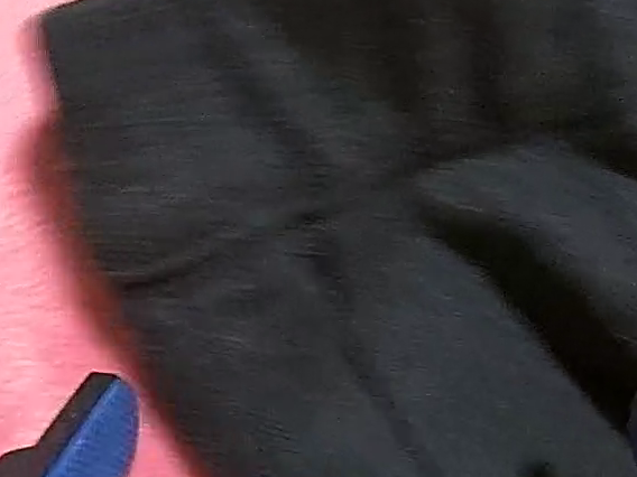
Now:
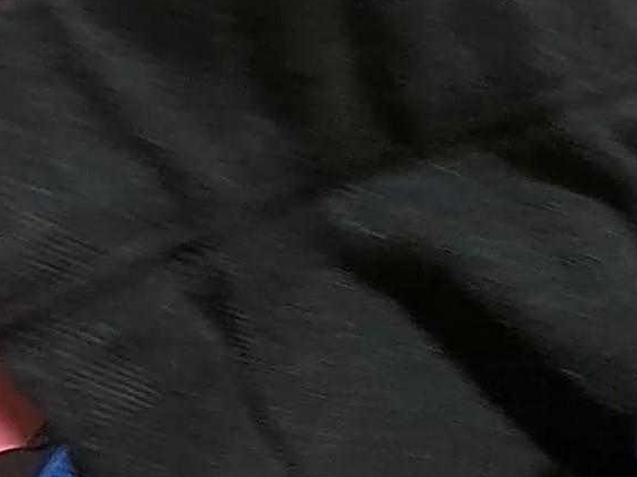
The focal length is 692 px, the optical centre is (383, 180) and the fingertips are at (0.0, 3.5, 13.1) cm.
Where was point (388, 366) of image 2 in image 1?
[473, 325]
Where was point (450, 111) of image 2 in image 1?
[537, 104]
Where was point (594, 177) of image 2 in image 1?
out of view
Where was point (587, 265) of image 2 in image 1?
out of view
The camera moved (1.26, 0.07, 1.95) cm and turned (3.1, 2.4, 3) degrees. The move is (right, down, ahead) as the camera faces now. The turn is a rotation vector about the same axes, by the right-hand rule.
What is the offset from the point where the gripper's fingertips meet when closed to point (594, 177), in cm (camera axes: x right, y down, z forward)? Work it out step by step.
Same point in image 1: out of view, so can't triangulate
Depth ≈ 14.5 cm
Right of the camera ≈ 4.6 cm
Down from the camera ≈ -0.1 cm
From the fingertips = (right, down, depth) - fingertips = (4.6, -0.1, 14.5) - (0.0, 3.5, 13.1) = (4.6, -3.6, 1.4) cm
Is that point where the fingertips would close? no
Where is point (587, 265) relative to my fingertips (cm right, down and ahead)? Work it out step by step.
Same point in image 1: out of view, so can't triangulate
Depth ≈ 13.8 cm
Right of the camera ≈ 4.2 cm
Down from the camera ≈ 1.8 cm
From the fingertips = (right, down, depth) - fingertips = (4.2, 1.8, 13.8) - (0.0, 3.5, 13.1) = (4.2, -1.7, 0.7) cm
Is that point where the fingertips would close? maybe
